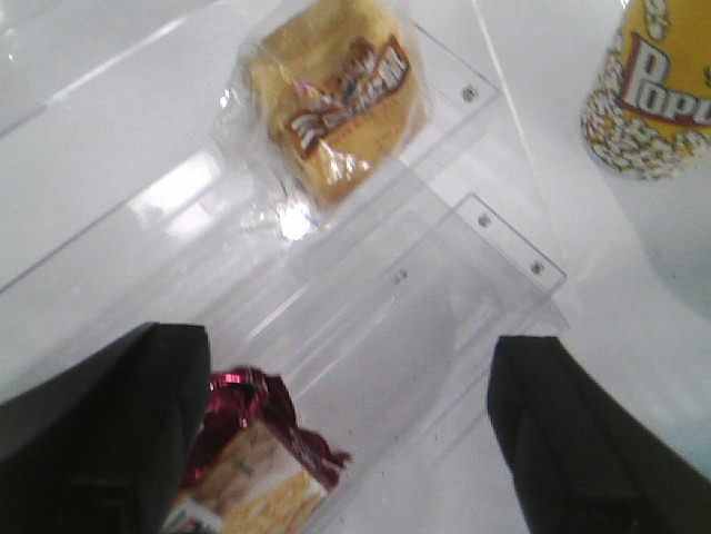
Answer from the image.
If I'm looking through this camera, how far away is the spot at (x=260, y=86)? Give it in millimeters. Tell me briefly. In this image, the depth of the spot at (x=260, y=86) is roughly 222 mm.
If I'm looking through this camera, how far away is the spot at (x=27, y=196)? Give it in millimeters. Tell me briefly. In this image, the depth of the spot at (x=27, y=196) is roughly 398 mm.
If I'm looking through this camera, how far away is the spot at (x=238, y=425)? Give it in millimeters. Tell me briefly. In this image, the depth of the spot at (x=238, y=425) is roughly 212 mm.
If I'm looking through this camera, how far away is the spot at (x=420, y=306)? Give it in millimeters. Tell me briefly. In this image, the depth of the spot at (x=420, y=306) is roughly 360 mm.
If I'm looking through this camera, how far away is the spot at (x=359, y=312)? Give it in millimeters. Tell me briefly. In this image, the depth of the spot at (x=359, y=312) is roughly 358 mm.
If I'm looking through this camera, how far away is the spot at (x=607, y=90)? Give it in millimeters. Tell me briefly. In this image, the depth of the spot at (x=607, y=90) is roughly 361 mm.
